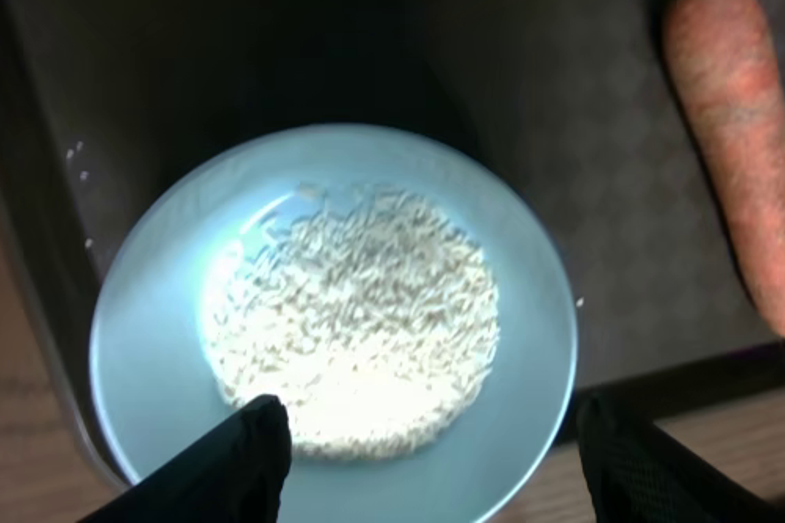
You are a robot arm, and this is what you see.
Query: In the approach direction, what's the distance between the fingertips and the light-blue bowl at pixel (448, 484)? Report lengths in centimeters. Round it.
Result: About 4 centimeters, forward only.
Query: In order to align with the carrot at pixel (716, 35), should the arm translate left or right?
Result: Pretty sure it's right.
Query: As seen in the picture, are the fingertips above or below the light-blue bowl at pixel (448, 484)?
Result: In the picture, the fingertips are above the light-blue bowl at pixel (448, 484).
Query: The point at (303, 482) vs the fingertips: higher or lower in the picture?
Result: The point at (303, 482) is lower in the picture.
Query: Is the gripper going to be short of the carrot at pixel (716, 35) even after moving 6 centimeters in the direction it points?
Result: yes
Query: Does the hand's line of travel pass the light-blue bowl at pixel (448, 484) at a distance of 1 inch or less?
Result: no
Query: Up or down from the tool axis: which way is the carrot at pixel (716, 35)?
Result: You'd move up.
